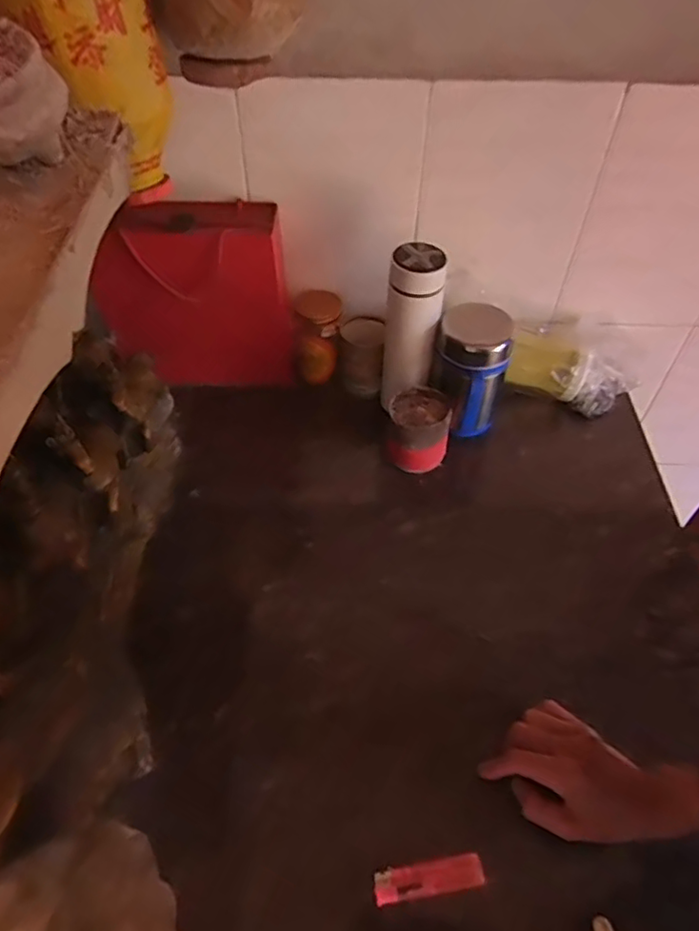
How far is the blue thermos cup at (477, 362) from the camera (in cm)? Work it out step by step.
Endpoints: (481, 303), (458, 438)
Actual size ≈ 17.3 cm
Size in pixels = √((481 − 458)² + (438 − 303)²) = 137 px
Focal length ≈ 610 px
Depth = focal length × actual size / size in pixels = 610 × 17.3 / 137 = 77.0 cm
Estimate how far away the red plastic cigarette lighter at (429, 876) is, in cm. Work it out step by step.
Endpoints: (373, 890), (483, 868)
Actual size ≈ 9.1 cm
Size in pixels = √((483 − 373)² + (890 − 868)²) = 112 px
Depth = focal length × actual size / size in pixels = 610 × 9.1 / 112 = 49.6 cm
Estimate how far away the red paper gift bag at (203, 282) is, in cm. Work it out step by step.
Endpoints: (89, 292), (287, 292)
Actual size ≈ 24.8 cm
Size in pixels = 287 − 89 = 198 px
Depth = focal length × actual size / size in pixels = 610 × 24.8 / 198 = 76.4 cm
